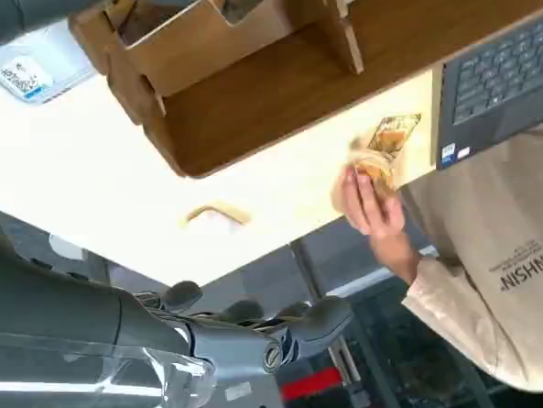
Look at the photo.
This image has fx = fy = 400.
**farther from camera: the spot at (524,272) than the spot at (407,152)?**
Yes

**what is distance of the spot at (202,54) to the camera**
Approximately 0.224 m

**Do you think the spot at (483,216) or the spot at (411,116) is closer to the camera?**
The spot at (411,116)

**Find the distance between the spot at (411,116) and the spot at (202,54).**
Approximately 0.308 m

